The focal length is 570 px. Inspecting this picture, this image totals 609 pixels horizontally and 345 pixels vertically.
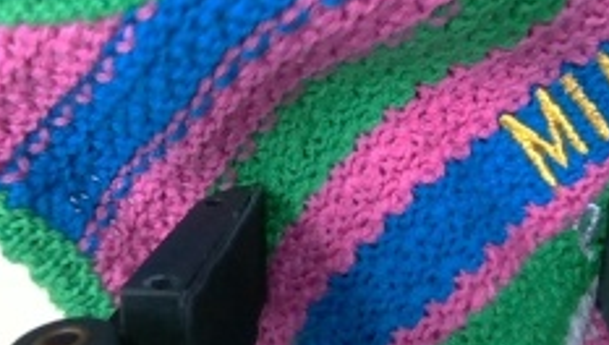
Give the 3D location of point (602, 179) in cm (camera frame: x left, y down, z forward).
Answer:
(-4.7, 0.1, 8.4)

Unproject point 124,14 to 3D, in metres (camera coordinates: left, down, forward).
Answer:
(0.025, -0.023, 0.085)

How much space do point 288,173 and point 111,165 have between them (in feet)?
0.087

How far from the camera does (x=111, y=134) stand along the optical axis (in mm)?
89

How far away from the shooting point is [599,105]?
0.083 m

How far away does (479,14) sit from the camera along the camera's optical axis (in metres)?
0.078

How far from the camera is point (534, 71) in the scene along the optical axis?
8.4 cm

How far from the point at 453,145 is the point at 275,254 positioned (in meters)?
0.033

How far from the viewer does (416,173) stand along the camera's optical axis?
86mm

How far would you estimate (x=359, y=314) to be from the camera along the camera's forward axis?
85mm

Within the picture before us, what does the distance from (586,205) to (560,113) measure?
1.5 centimetres

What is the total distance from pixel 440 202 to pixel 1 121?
66 millimetres

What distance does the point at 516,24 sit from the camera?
0.261 feet

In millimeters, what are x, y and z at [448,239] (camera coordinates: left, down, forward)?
(-22, 10, 84)

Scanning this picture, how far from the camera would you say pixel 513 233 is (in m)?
0.085

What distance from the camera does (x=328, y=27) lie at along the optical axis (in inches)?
3.14

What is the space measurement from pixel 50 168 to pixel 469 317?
6.6 cm
